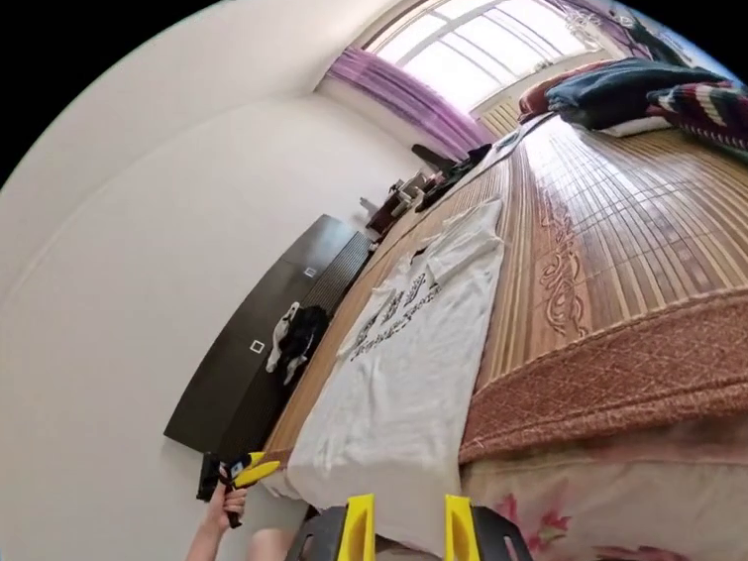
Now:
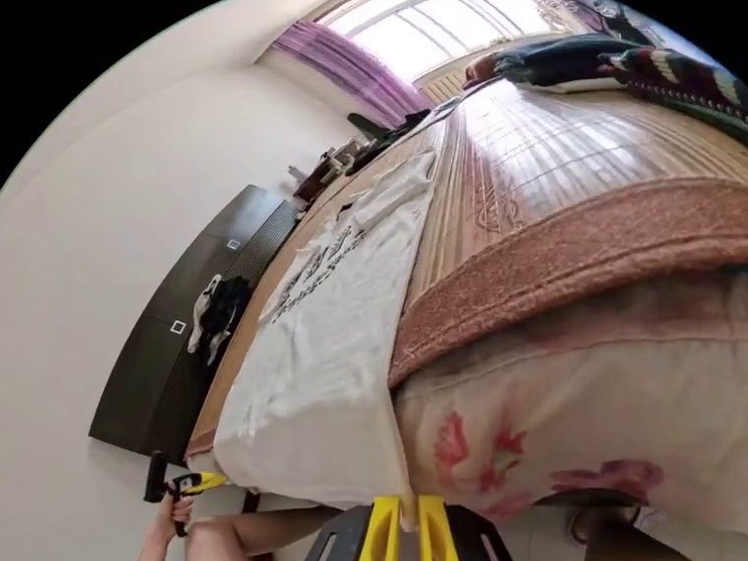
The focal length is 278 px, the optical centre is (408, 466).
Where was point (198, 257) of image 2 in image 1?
[277, 281]
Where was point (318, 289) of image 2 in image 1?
[395, 338]
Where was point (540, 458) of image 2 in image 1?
[581, 538]
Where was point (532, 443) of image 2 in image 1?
[575, 525]
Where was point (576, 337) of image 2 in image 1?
[618, 454]
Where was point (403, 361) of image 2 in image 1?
[473, 445]
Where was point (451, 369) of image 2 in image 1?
[512, 457]
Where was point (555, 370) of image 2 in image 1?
[597, 478]
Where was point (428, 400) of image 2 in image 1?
[490, 479]
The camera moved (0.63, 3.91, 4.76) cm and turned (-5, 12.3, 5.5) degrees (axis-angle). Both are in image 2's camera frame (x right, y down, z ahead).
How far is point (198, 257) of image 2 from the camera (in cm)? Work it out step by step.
Match in image 1: (277, 281)
Lens distortion: too large to triangulate
Depth ≈ 118.7 cm
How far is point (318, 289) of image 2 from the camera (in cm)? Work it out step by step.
Match in image 1: (395, 338)
Lens distortion: too large to triangulate
Depth ≈ 50.0 cm
